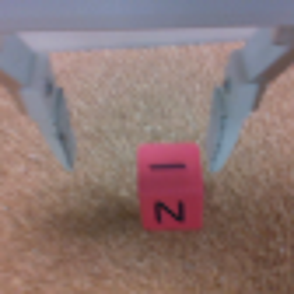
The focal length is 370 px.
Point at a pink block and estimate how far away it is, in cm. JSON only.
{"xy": [173, 187], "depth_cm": 19.7}
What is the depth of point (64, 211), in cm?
23.2
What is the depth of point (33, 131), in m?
0.282
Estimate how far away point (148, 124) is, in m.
0.281
